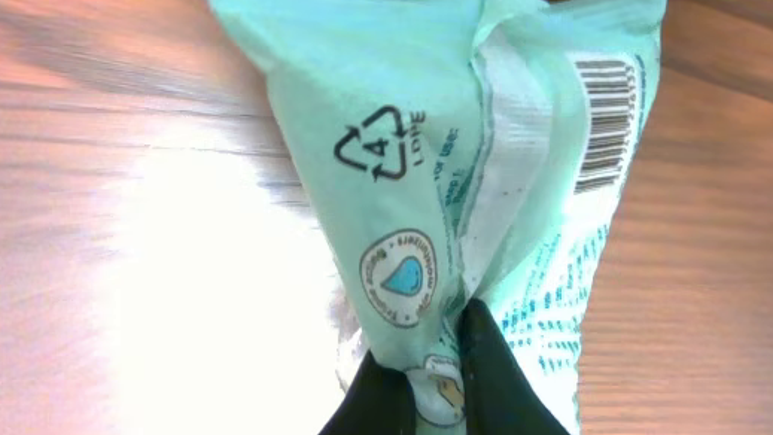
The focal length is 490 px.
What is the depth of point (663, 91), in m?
0.11
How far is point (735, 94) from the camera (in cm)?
11.2
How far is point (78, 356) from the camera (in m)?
0.12
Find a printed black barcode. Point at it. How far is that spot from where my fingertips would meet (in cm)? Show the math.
Where the fingertips would meet: pixel (425, 347), depth ≈ 9.5 cm
Printed black barcode: pixel (606, 73), depth ≈ 9.1 cm
Forward = object depth - fingertip depth = 9.1 - 9.5 = -0.4 cm
Right of the fingertips ≈ 3.4 cm
Down from the fingertips ≈ -5.3 cm
Straight-line distance = √(forward² + right² + down²) = √((-0.4)² + 3.4² + (-5.3)²) = 6.3 cm
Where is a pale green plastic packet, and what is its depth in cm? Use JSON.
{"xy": [462, 91], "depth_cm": 8.6}
